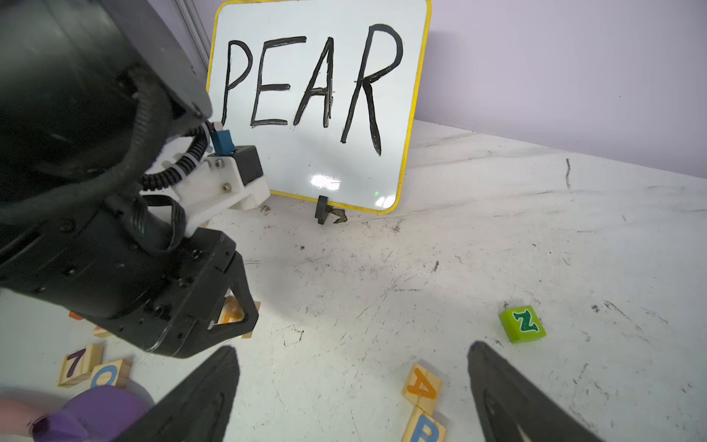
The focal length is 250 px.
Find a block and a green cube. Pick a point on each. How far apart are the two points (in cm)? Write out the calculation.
Block: pixel (79, 362), depth ≈ 26.9 cm
Green cube: pixel (524, 329), depth ≈ 25.3 cm
Difference across the image ≈ 47.4 cm
Depth difference = 26.9 - 25.3 = 1.6 cm
Distance = sqrt(difference across the image^2 + depth difference^2) = sqrt(47.4^2 + 1.6^2) = 47.4 cm
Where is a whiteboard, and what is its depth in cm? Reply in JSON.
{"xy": [313, 166], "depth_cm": 36.7}
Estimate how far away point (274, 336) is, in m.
0.285
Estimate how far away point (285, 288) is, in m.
0.318
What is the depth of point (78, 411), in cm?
23.4
